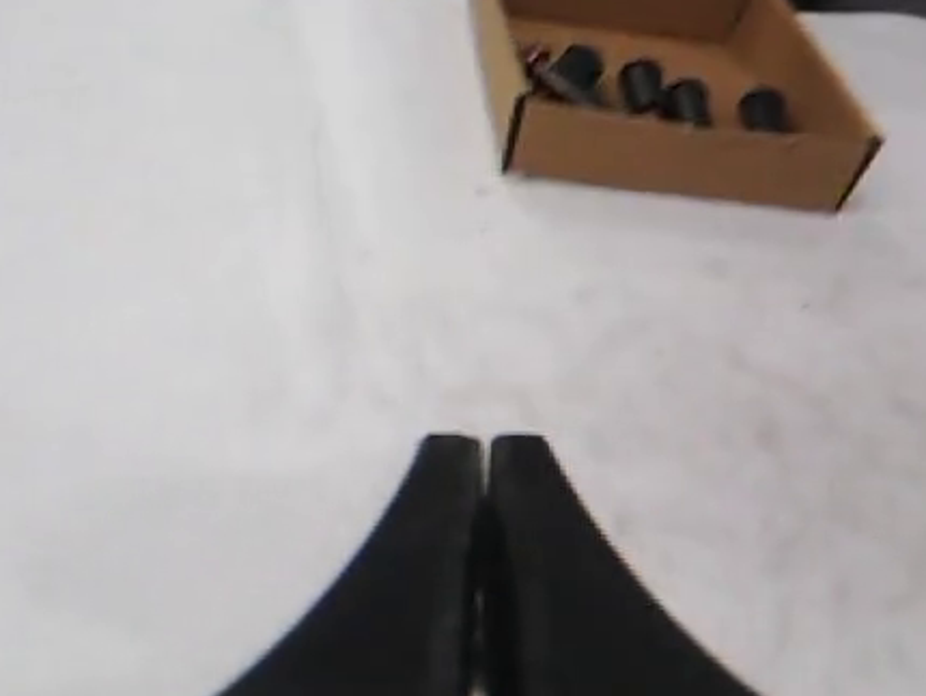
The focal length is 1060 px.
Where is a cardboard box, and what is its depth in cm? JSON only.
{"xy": [720, 26], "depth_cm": 56.4}
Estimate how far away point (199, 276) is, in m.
0.344
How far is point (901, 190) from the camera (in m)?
0.486
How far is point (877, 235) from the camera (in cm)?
44.9
